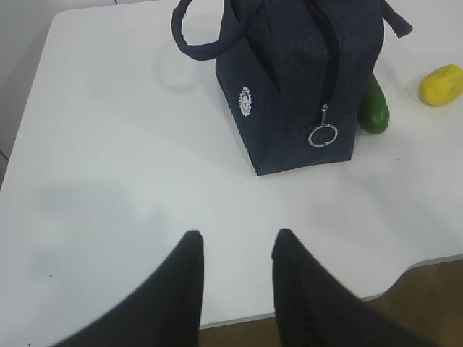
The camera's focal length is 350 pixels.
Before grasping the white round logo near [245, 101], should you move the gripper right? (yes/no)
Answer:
Yes
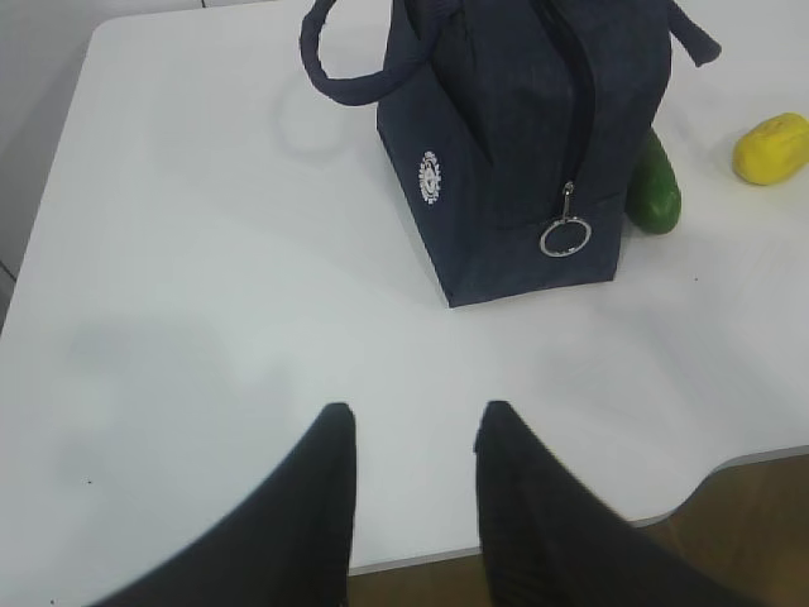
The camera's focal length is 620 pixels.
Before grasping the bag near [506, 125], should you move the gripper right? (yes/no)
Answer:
Yes
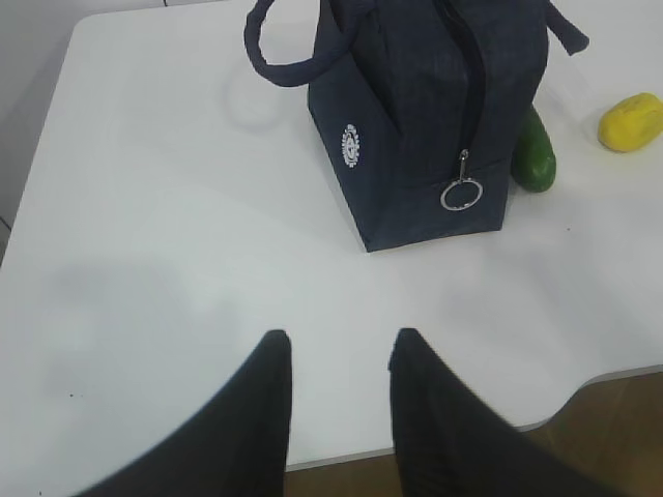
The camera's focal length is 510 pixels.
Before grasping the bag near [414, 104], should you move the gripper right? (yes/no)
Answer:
Yes
